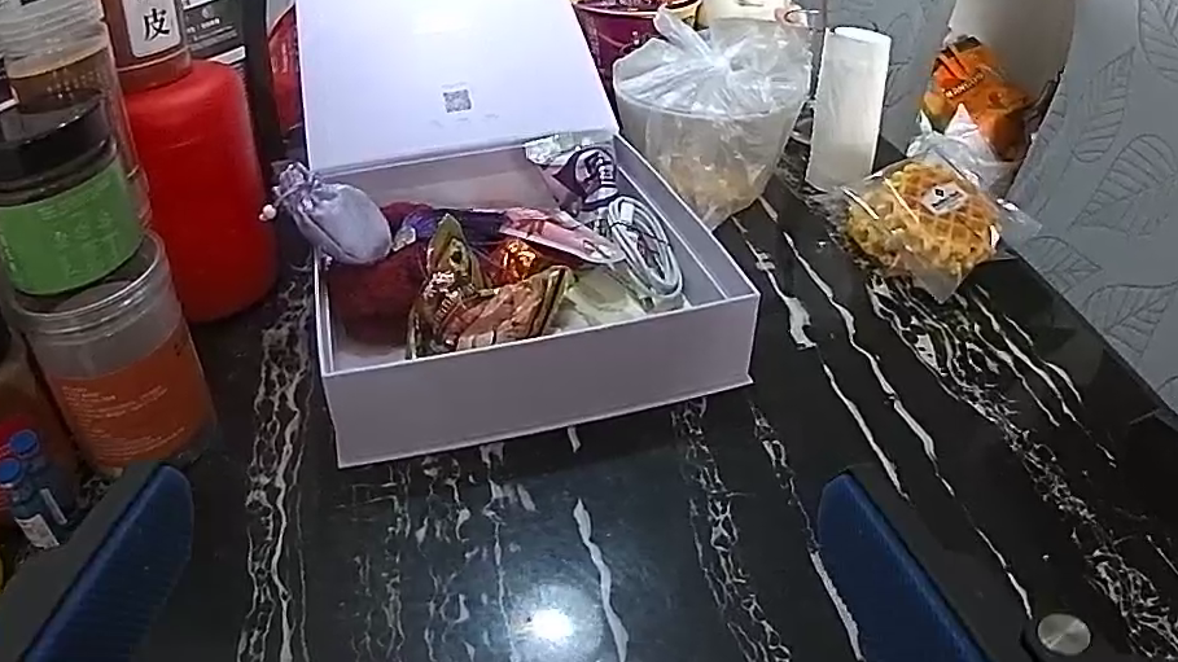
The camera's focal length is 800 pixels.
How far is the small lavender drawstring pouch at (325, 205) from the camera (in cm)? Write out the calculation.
Physical size ≈ 7.8 cm
Edges: (285, 165), (379, 260)
Size in the image = √((379 - 285)² + (260 - 165)²) = 134 px
Depth = focal length × physical size / size in the image = 800 × 7.8 / 134 = 46.6 cm
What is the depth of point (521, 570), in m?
0.321
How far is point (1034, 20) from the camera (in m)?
2.016
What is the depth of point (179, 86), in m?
0.441
